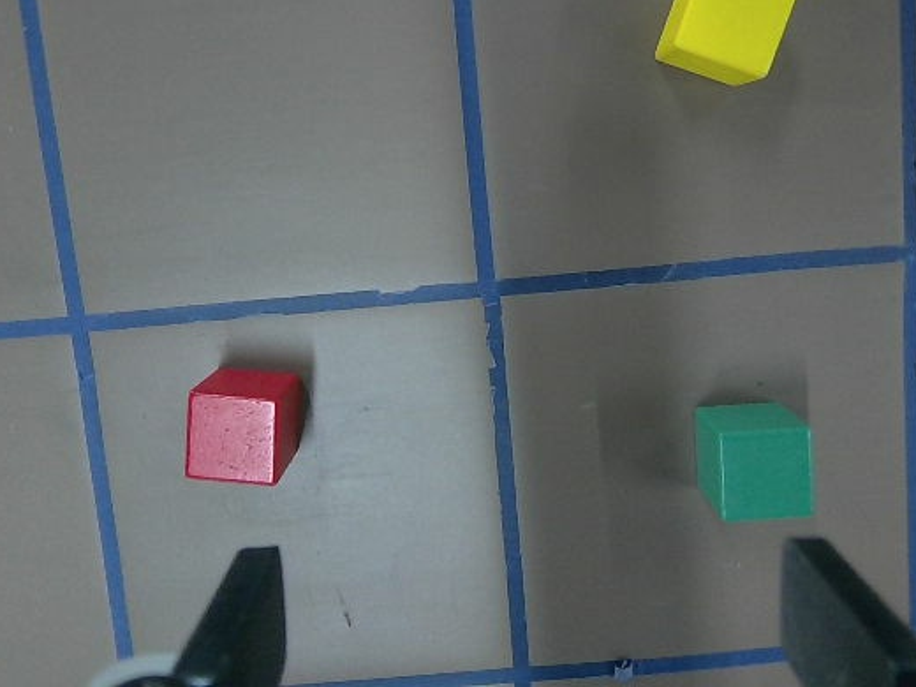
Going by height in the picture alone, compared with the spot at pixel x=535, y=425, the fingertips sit lower.
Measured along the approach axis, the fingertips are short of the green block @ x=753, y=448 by 10.3 in.
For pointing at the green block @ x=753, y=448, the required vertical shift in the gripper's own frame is down.
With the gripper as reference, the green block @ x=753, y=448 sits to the right.
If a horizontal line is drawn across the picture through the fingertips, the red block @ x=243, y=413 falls above it.
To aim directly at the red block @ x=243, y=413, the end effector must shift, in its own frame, down.
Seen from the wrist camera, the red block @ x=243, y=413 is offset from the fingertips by 5.0 in to the left.
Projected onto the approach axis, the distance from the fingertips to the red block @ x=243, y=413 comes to 10.2 in.
